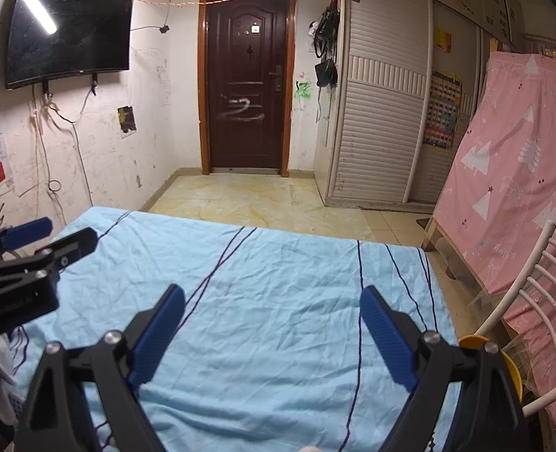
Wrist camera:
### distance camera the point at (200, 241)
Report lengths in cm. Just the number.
30.6

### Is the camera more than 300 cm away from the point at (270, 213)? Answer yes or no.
No.

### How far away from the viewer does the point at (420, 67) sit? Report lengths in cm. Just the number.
129.5

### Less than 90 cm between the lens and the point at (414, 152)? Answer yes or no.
No.

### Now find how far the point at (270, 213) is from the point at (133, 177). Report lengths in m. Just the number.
1.100

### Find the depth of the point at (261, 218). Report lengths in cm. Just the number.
179.0

